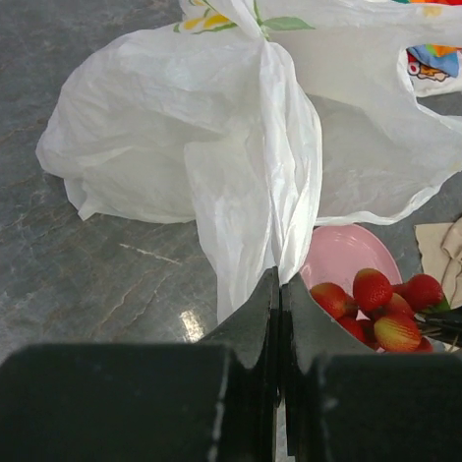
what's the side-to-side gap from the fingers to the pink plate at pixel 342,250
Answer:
right 81 mm
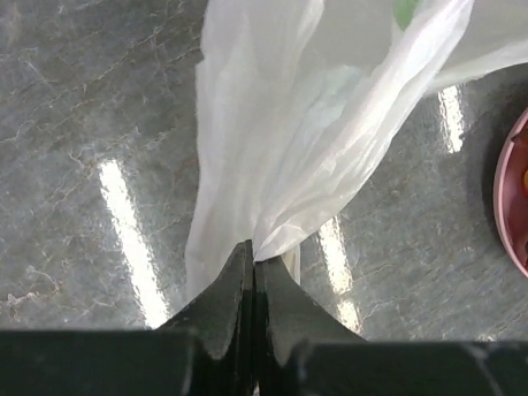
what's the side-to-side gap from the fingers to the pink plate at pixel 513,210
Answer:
right 218 mm
